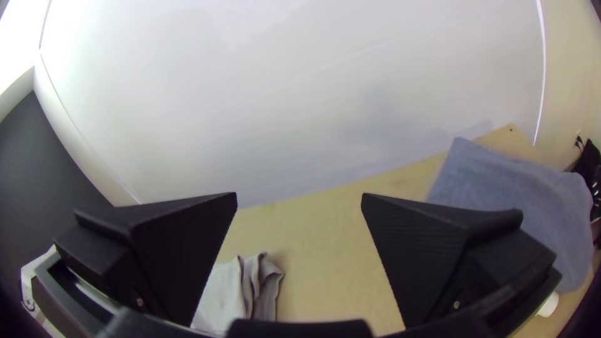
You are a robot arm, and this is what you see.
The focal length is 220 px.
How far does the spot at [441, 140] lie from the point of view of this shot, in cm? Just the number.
46.9
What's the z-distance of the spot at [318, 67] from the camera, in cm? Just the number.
41.7
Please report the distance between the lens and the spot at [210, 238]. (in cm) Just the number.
7.8
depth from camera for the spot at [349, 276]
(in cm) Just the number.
28.7
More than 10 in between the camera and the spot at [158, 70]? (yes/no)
Yes.
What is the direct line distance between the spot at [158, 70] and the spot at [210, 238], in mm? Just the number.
545
